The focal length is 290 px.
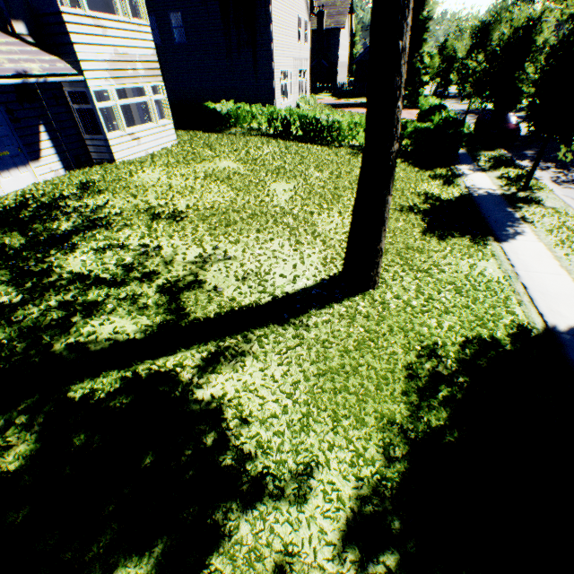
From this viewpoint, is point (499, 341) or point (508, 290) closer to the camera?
point (499, 341)

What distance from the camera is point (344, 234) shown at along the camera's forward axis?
823cm

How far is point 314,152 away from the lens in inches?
588

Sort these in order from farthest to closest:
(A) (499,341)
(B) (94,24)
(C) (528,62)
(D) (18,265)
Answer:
(C) (528,62) > (B) (94,24) > (D) (18,265) > (A) (499,341)

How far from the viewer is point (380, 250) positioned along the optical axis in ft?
19.3

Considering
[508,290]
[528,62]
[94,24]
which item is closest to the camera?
[508,290]

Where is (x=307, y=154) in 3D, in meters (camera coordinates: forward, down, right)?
(14.65, -6.75, 1.03)

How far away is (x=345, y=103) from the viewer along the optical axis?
33875 millimetres

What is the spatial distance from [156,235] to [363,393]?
608cm

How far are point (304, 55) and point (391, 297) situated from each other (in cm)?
2729

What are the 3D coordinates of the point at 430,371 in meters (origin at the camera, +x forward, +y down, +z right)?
(4.76, 1.41, 2.37)

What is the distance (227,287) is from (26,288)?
3.75 m

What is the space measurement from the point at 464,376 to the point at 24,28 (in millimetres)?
15049

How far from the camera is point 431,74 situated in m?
33.2

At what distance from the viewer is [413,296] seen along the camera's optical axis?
251 inches

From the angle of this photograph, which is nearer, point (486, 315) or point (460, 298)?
point (486, 315)

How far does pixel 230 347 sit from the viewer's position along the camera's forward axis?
4734 mm

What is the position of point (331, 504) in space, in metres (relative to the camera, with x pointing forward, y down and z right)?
(3.26, 2.47, 0.50)

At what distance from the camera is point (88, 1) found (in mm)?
12250

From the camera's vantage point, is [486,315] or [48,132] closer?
[486,315]

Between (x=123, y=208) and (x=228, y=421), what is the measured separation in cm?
724

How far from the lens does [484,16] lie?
19.4 m

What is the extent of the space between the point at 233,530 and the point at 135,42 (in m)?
15.7
